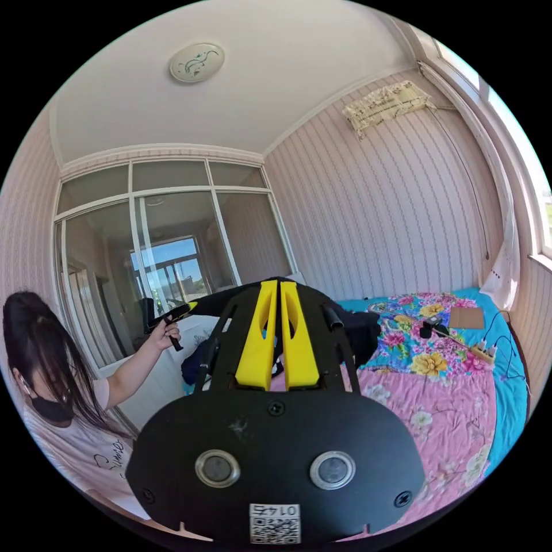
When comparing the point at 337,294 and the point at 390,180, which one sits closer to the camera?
the point at 390,180

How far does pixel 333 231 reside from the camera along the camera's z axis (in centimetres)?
231.8

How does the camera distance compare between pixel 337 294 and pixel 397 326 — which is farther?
pixel 337 294

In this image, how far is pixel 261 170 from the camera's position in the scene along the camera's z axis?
2696mm

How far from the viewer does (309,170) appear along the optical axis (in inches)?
87.31

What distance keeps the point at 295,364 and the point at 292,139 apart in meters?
3.30

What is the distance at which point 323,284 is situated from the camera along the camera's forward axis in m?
2.74

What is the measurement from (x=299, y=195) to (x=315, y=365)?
2891mm

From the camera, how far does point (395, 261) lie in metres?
1.78

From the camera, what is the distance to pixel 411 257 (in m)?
1.60

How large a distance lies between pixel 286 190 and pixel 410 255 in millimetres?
2257

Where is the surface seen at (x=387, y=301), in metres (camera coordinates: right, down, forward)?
(1.460, 0.270, 1.813)

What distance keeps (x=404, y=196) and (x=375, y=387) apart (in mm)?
2056

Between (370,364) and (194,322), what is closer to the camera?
(370,364)

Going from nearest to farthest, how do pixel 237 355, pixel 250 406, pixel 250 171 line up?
pixel 250 406 → pixel 237 355 → pixel 250 171

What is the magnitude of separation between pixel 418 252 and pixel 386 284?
2.083ft

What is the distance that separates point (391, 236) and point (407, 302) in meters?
0.86

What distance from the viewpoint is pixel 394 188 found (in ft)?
4.89

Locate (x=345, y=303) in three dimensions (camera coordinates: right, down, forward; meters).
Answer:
(1.054, 0.339, 2.313)

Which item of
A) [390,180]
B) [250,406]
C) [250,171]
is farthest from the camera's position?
[250,171]

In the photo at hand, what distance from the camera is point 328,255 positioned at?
8.239ft

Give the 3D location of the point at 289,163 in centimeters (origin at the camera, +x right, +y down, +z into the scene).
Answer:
(22.5, -208.7, 240.8)

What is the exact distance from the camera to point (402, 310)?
142.8 centimetres
